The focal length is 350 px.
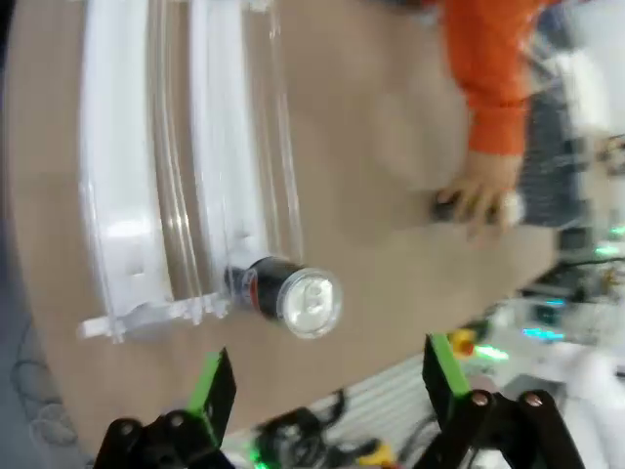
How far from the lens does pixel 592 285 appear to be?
6.554 ft

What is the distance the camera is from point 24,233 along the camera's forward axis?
259 millimetres

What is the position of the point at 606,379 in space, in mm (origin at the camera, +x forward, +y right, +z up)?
(592, 673, -296)

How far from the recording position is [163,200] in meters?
0.337

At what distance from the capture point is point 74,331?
295 millimetres

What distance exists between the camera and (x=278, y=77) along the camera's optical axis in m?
0.399

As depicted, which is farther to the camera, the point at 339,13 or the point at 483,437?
the point at 339,13

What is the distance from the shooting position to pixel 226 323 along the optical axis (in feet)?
1.276

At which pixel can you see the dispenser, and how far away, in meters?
(118, 195), 0.308 meters

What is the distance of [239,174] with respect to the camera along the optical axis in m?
0.378

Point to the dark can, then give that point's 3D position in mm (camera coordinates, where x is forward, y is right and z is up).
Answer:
(278, 291), at (266, -31, -29)

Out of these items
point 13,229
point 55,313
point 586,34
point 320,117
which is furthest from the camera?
point 586,34

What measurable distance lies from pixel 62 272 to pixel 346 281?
1.146 ft

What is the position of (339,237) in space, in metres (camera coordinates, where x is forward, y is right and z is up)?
(0.468, 0.026, 0.020)

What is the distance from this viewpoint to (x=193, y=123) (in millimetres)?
345

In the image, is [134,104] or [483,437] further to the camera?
[134,104]

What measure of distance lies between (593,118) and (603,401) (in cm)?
215.6

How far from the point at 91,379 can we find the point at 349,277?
0.349m

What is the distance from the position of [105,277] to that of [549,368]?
96.2cm
